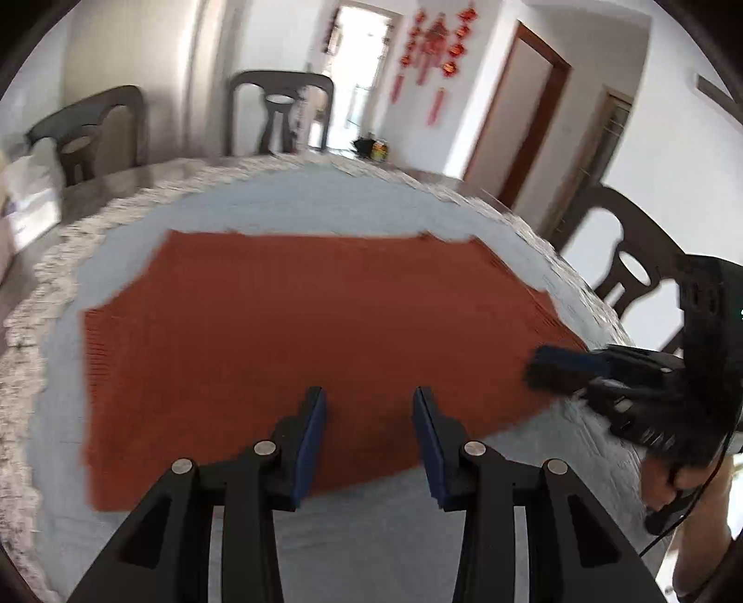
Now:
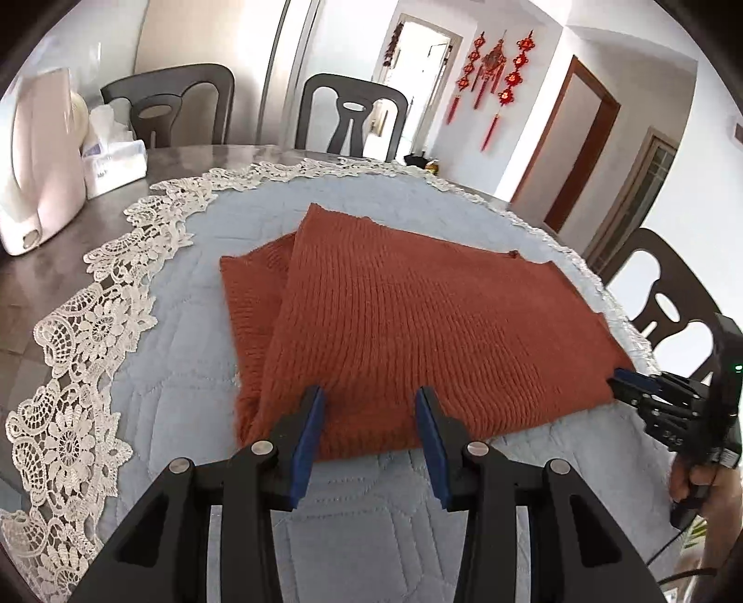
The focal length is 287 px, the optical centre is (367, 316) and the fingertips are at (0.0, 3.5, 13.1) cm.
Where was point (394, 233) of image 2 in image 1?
[265, 240]
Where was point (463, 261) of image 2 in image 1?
[355, 256]
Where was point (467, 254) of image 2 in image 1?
[362, 246]
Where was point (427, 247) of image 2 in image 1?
[306, 248]
